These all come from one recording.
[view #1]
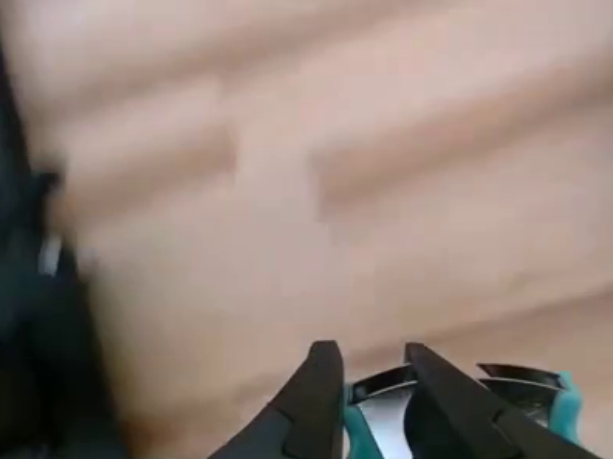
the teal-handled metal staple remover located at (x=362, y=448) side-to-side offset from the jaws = 4 mm to the left
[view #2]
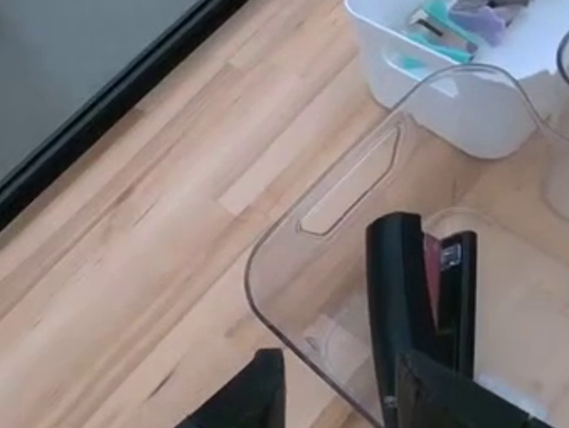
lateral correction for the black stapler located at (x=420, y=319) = right
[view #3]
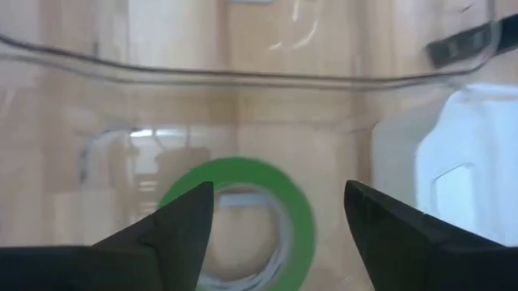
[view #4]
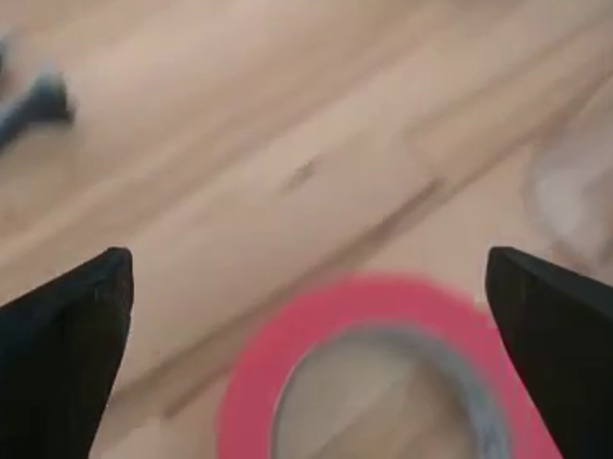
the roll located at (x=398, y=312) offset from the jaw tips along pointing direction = 83 mm
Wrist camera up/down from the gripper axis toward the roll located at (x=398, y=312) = down
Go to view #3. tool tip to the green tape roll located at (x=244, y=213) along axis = 88 mm
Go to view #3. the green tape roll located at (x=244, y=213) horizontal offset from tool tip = 22 mm to the left
